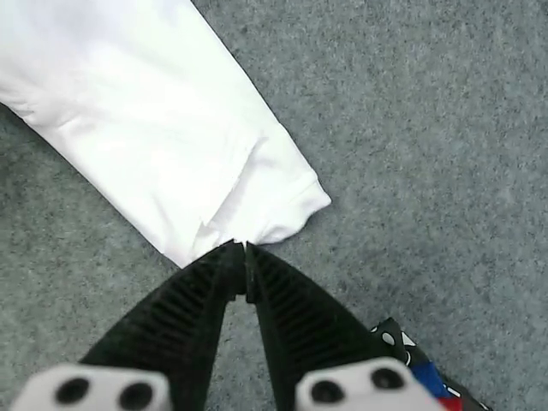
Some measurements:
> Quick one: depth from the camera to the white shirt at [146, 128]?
~256 millimeters
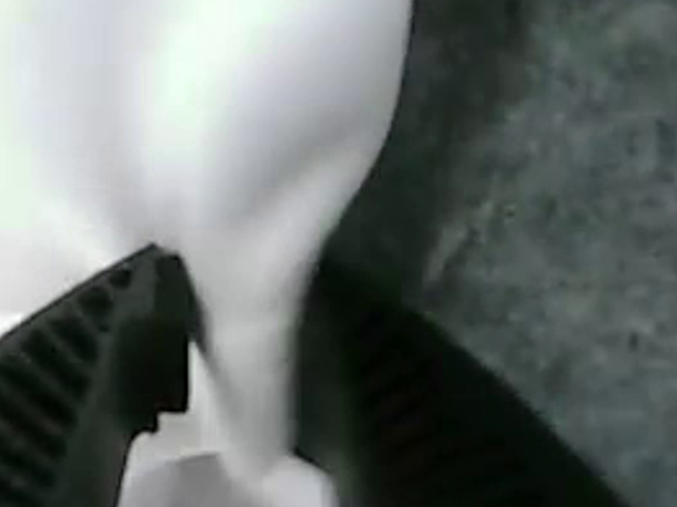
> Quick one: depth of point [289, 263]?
~122 millimeters
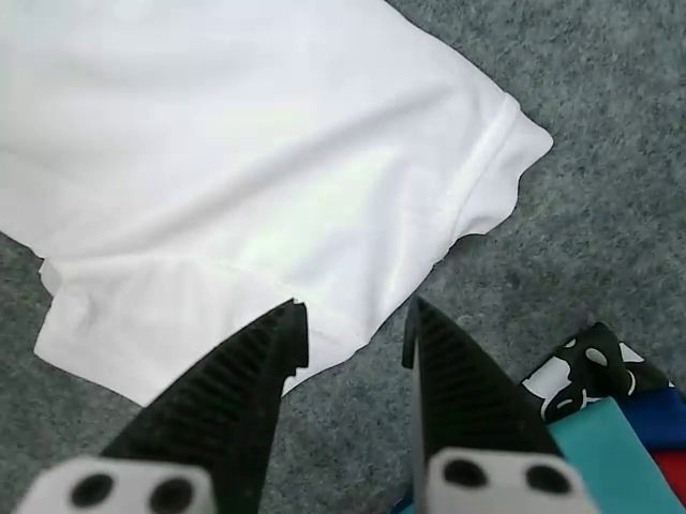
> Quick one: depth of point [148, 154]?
~204 millimeters
